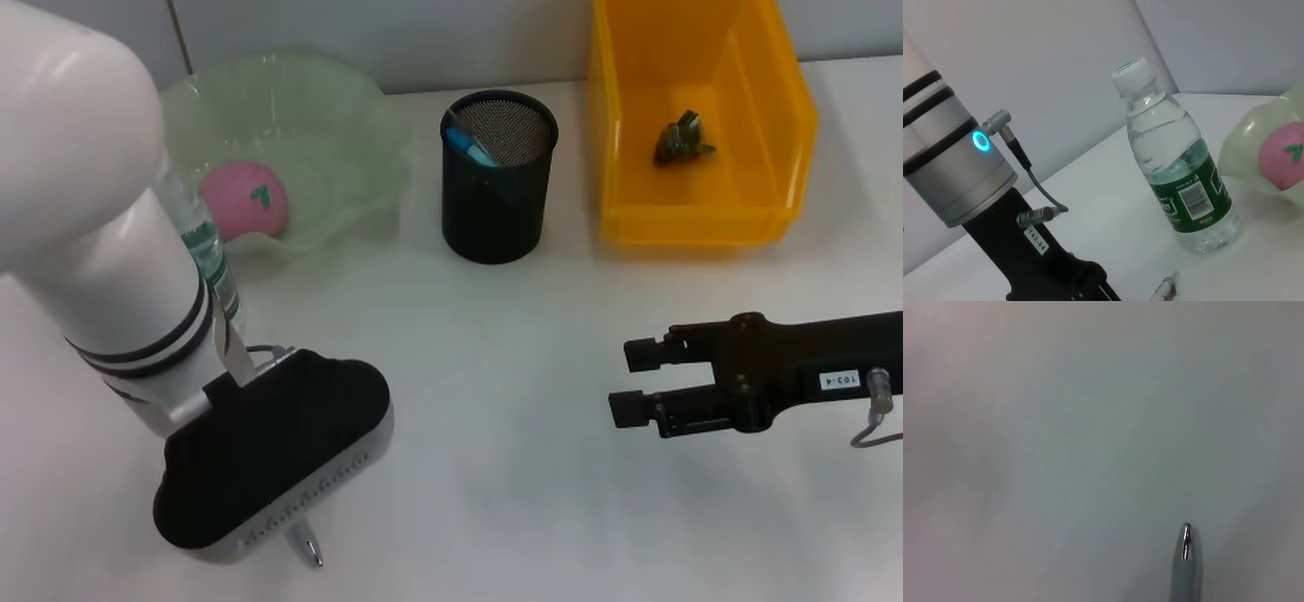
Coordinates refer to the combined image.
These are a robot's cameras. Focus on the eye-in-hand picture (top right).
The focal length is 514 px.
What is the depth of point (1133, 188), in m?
0.662
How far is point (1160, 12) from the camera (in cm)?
80.7
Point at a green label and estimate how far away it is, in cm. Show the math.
Position in the image: (1195, 202)
Edges: (1164, 213), (1223, 184)
Span in pixels = sqrt((1223 - 1164)^2 + (213 - 184)^2) = 66 px
Actual span ≈ 5.6 cm
Depth = focal length * actual span / span in pixels = 514 * 5.6 / 66 = 43.6 cm
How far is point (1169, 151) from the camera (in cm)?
41.7
